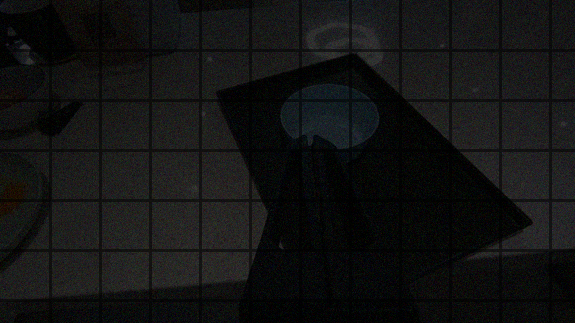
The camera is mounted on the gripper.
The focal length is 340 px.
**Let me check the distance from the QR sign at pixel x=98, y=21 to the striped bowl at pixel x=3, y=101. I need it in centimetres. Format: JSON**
{"result_cm": 18.2}

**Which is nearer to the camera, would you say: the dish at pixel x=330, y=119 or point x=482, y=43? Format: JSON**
{"result": "dish at pixel x=330, y=119"}

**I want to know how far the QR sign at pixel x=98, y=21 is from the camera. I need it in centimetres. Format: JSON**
{"result_cm": 52.5}

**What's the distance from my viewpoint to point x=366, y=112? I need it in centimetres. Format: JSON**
{"result_cm": 43.6}

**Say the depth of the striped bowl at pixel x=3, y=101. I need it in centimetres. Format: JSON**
{"result_cm": 47.5}

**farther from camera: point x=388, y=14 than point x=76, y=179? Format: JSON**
{"result": true}

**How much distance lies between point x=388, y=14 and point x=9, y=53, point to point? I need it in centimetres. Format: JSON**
{"result_cm": 70.2}

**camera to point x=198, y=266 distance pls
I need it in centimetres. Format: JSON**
{"result_cm": 34.3}

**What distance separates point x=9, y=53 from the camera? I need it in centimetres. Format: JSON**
{"result_cm": 54.4}

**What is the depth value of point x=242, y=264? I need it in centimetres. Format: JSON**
{"result_cm": 34.4}

